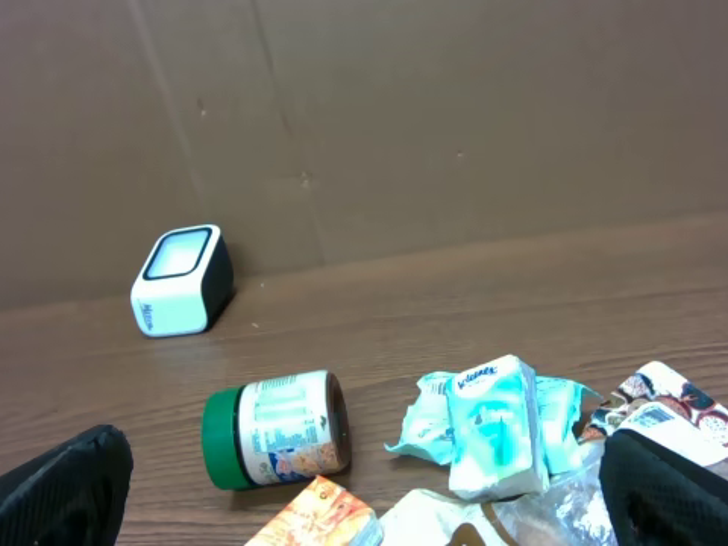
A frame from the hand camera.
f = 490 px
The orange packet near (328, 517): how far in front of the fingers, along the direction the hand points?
Around 11.8 centimetres to go.
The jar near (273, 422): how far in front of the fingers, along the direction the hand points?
Around 16.3 centimetres to go.
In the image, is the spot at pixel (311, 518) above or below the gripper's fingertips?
In the image, the spot at pixel (311, 518) is below the gripper's fingertips.
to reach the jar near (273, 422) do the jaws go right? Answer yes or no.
no
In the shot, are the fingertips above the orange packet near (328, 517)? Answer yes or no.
Yes.
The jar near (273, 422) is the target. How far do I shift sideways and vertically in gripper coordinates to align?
Go 5.9 centimetres to the left and 13.8 centimetres down.
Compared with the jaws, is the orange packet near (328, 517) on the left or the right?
I'd say left.
